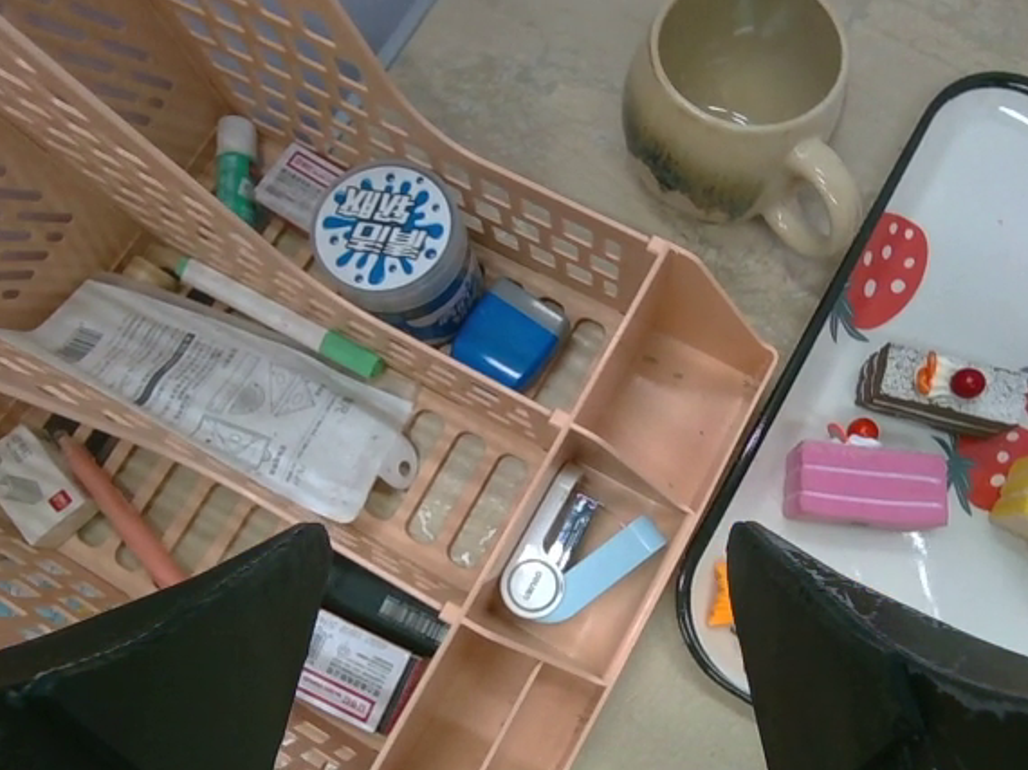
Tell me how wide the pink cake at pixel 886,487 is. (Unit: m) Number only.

0.035

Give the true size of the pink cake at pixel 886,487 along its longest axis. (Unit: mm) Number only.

68

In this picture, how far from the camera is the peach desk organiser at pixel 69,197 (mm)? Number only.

317

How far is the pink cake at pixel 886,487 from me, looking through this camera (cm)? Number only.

31.0

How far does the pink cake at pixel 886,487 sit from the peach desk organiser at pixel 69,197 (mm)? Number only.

392

